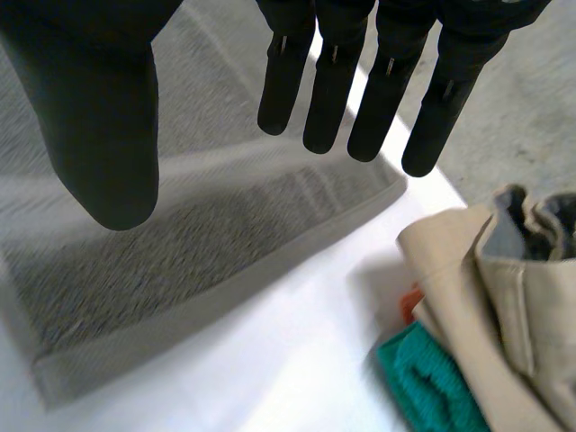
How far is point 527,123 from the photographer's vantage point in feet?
1.670

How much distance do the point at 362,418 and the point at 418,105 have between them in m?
0.499

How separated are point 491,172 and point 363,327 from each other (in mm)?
426

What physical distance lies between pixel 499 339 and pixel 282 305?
12.6 centimetres

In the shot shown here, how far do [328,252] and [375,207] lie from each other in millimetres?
102

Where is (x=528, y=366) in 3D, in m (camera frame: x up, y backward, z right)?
(-0.075, -0.172, 0.119)

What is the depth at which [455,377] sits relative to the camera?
0.186m

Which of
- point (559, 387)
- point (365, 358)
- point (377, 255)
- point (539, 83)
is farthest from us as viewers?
point (539, 83)

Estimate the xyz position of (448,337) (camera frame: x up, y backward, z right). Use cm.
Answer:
(-6.6, -18.9, 8.8)

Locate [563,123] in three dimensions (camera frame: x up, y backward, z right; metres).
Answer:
(0.124, -0.486, 0.386)

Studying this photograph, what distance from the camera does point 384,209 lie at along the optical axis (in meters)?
0.370

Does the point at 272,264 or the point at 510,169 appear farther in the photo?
the point at 510,169

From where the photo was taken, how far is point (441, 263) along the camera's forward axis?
0.205m

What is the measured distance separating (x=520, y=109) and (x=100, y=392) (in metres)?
0.596

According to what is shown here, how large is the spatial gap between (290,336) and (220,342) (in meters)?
0.047

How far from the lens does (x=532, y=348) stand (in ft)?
0.562

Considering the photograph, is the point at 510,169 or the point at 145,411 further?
the point at 510,169

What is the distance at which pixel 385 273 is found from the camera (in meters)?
0.311

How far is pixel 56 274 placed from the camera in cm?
17.4

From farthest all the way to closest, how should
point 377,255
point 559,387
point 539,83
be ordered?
1. point 539,83
2. point 377,255
3. point 559,387

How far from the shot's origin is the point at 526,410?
0.557 ft

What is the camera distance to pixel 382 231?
1.135 ft

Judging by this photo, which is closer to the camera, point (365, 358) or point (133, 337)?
point (133, 337)
